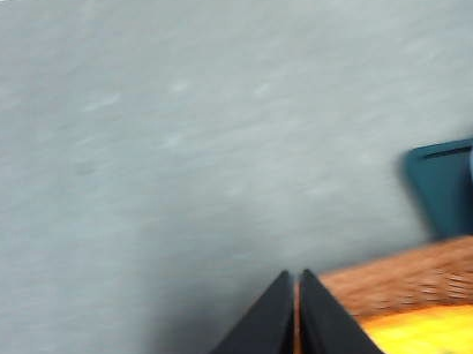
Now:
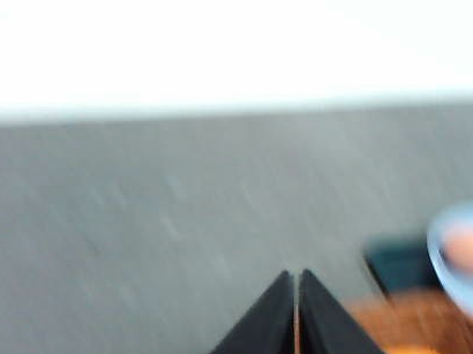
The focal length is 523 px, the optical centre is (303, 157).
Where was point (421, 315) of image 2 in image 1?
[465, 266]
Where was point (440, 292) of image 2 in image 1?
out of view
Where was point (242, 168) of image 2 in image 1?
[253, 53]
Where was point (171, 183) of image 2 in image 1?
[170, 78]
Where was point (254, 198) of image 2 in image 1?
[268, 95]
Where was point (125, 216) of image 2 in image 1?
[119, 125]
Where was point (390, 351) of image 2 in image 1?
[426, 308]
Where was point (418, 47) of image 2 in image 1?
out of view
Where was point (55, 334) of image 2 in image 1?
[50, 283]
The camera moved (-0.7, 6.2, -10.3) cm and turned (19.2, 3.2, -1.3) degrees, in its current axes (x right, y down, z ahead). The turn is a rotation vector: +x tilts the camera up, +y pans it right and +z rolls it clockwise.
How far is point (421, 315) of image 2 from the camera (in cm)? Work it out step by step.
In image 1: (465, 266)
Lens distortion: small
Corrected for the turn = (465, 266) rotated by (-19.2, -3.2, 1.3) degrees = (449, 471)
Disparity in y = 471 - 315 = 156 px
Pixels from centre = 471 - 157 = 314 px
Depth = (focal length * move down - pixels from centre * move ahead) / disparity = (523 * 6.2 - 314 * (-10.3)) / 156 = (3242.6 - (-3234.2)) / 156 = 6476.8 / 156 = 41.5 cm
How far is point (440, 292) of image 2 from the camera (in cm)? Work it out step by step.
In image 1: out of view, so can't triangulate
Estimated depth: about 51.3 cm
